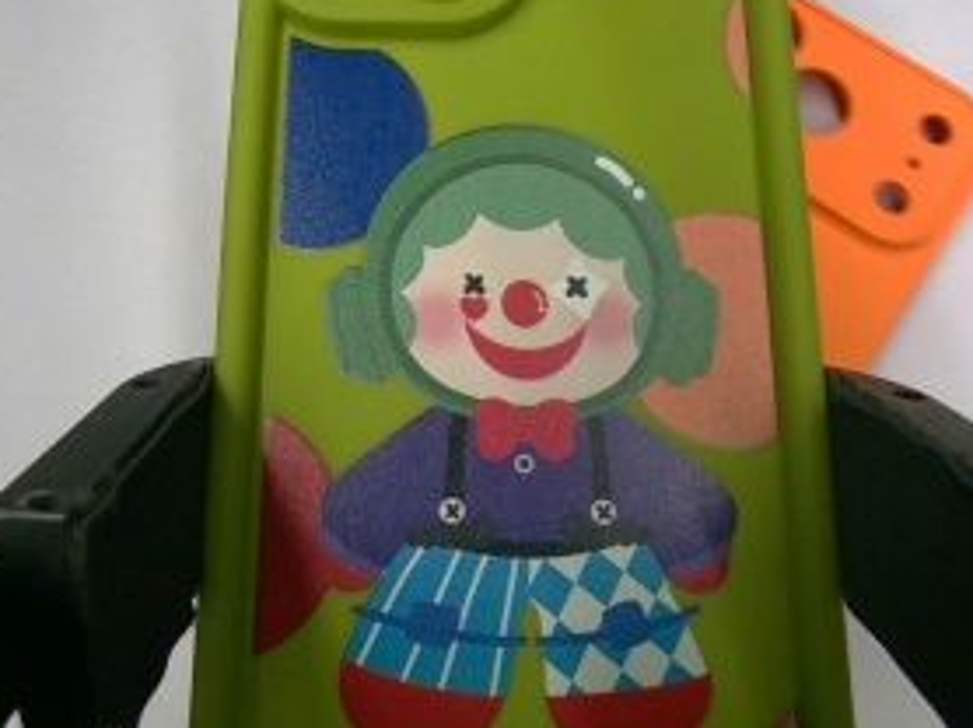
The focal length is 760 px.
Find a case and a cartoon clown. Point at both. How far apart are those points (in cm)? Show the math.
Case: pixel (523, 582), depth ≈ 7.8 cm
Cartoon clown: pixel (523, 302), depth ≈ 8.4 cm
Difference in the image plane ≈ 2.9 cm
Depth difference = 8.4 - 7.8 = 0.6 cm
Straight-line distance = sqrt(difference in the image plane^2 + depth difference^2) = sqrt(2.9^2 + 0.6^2) = 3.0 cm
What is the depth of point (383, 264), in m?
0.09
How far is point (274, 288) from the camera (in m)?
0.09
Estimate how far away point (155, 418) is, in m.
0.07
